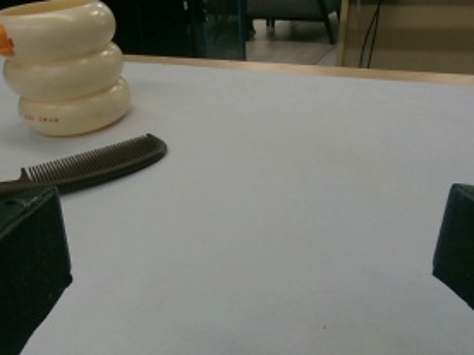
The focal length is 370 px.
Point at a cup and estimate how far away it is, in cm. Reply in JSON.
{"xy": [52, 35], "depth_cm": 28.1}
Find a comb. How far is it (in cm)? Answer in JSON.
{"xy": [102, 165], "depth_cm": 27.4}
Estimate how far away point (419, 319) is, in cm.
15.3
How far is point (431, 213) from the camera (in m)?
0.21
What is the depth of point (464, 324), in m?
0.15
